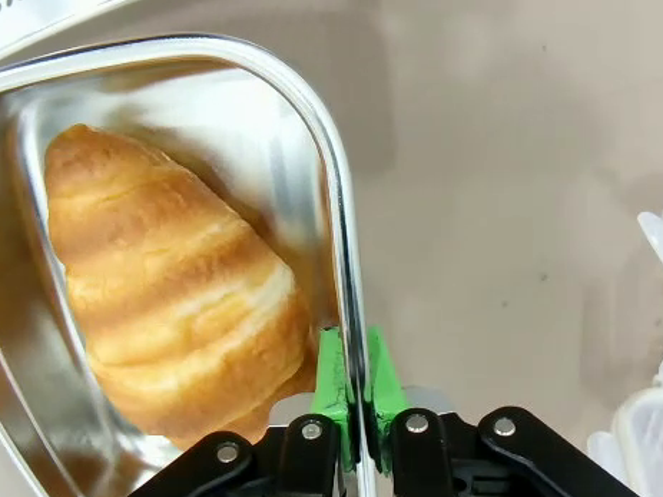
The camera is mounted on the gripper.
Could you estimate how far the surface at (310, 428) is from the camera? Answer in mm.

105 mm

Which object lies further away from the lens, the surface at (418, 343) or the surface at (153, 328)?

the surface at (418, 343)

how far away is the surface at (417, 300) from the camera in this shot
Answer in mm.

291 mm

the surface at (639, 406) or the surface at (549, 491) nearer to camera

the surface at (549, 491)

